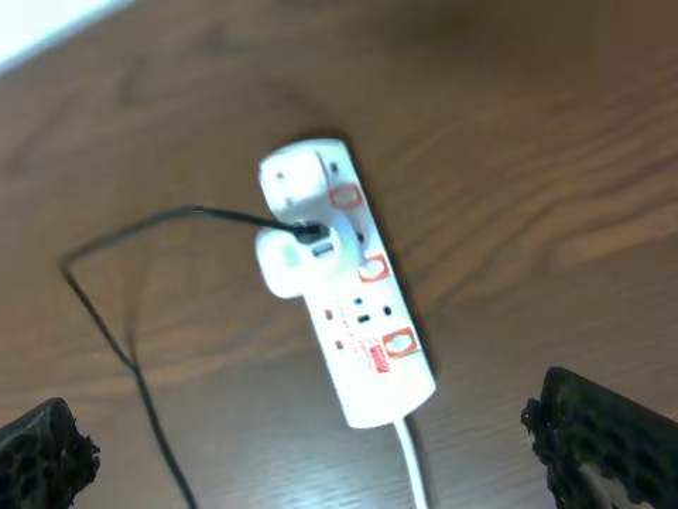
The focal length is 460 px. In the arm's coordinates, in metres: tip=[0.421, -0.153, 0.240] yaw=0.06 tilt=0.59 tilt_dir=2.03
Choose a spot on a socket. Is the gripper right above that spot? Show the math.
Socket: pixel (353, 318)
Where the gripper would land: (376, 339)
Error right in the image ~ -0.015 m
Error up in the image ~ 0.014 m
Image right, in the arm's axes = (cos(yaw), sin(yaw)) = (cos(0.06), sin(0.06)) = (0.998, 0.060)
Image up, in the arm's axes = (-sin(yaw), cos(yaw)) = (-0.060, 0.998)
Move = error right * image right + error up * image up = -0.015 * (0.998, 0.060) + 0.014 * (-0.060, 0.998) = (-0.016, 0.013) m
Goal = tip + move = (0.421, -0.153) + (-0.016, 0.013) = (0.405, -0.140) m
Distance to move = sqrt((-0.016)**2 + 0.013**2) = 0.021 m
Lined up (within 0.02 m)? 0.021 >= 0.02, so no
